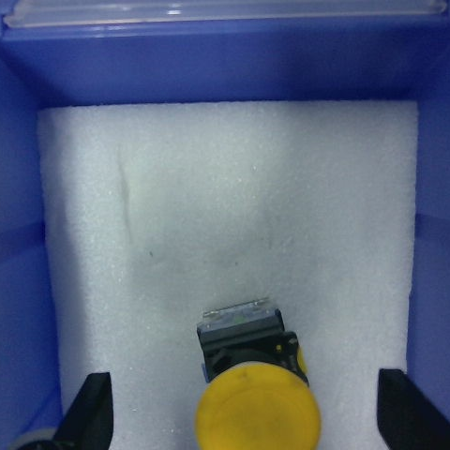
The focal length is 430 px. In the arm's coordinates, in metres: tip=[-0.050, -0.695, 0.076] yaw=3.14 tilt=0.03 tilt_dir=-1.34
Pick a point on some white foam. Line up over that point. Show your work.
White foam: at (185, 210)
Going straight down, the gripper lands at: (241, 382)
Error right in the image ≈ -0.022 m
Error up in the image ≈ 0.062 m
Image right, in the arm's axes = (cos(yaw), sin(yaw)) = (cos(3.14), sin(3.14)) = (-1.000, 0.002)
Image up, in the arm's axes = (-sin(yaw), cos(yaw)) = (-0.002, -1.000)
Move = error right * image right + error up * image up = -0.022 * (-1.000, 0.002) + 0.062 * (-0.002, -1.000) = (0.022, -0.062) m
New position = tip + move = (-0.050, -0.695) + (0.022, -0.062) = (-0.028, -0.757) m
Length of the move = sqrt(0.022^2 + (-0.062)^2) = 0.066 m
Lined up to begin with (within 0.02 m)? 0.066 >= 0.02, so no
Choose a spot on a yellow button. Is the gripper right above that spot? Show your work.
Yellow button: at (256, 407)
Going straight down, the gripper lands at: (241, 382)
Error right in the image ≈ 0.002 m
Error up in the image ≈ 0.007 m (as if seen from straight overhead; perspective puts the point's pixel below the landing spot)
Image right, in the arm's axes = (cos(yaw), sin(yaw)) = (cos(3.14), sin(3.14)) = (-1.000, 0.002)
Image up, in the arm's axes = (-sin(yaw), cos(yaw)) = (-0.002, -1.000)
Move = error right * image right + error up * image up = 0.002 * (-1.000, 0.002) + 0.007 * (-0.002, -1.000) = (-0.002, -0.007) m
New position = tip + move = (-0.050, -0.695) + (-0.002, -0.007) = (-0.052, -0.702) m
Length of the move = sqrt((-0.002)^2 + (-0.007)^2) = 0.007 m
Lined up (within 0.02 m)? 0.007 < 0.02, so yes
